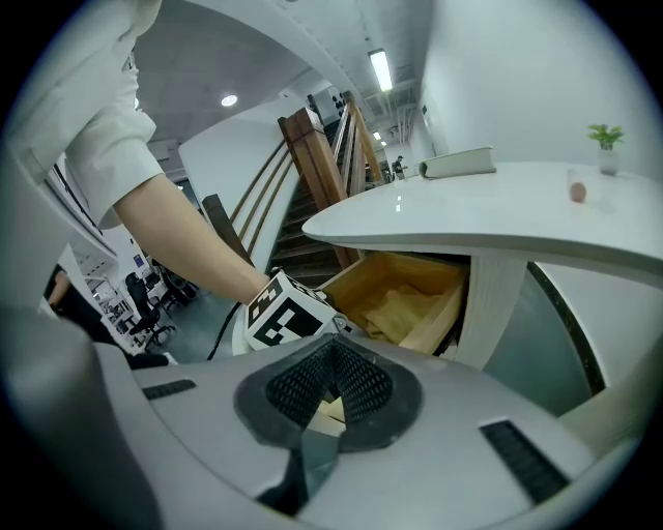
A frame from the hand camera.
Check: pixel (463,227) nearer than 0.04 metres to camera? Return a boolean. false
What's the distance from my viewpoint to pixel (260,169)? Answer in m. 2.183
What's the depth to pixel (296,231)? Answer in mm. 2220
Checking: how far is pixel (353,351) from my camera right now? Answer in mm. 82
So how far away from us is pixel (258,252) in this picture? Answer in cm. 200.1
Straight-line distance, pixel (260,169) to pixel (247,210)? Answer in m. 0.832
